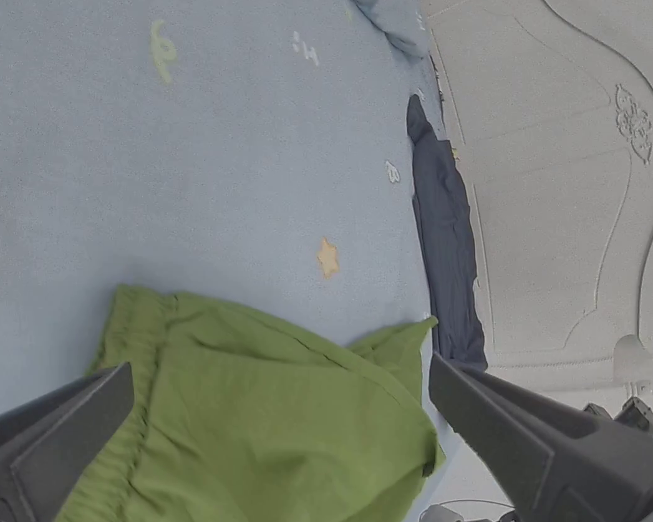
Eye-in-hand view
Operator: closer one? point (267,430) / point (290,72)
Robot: point (267,430)
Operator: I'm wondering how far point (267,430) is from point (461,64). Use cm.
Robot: 117.9
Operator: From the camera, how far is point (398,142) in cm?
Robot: 53.3
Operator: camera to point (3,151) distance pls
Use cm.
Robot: 9.8
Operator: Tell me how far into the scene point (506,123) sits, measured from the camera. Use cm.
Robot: 86.8
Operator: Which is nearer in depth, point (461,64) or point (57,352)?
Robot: point (57,352)
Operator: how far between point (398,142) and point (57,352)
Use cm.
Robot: 54.4
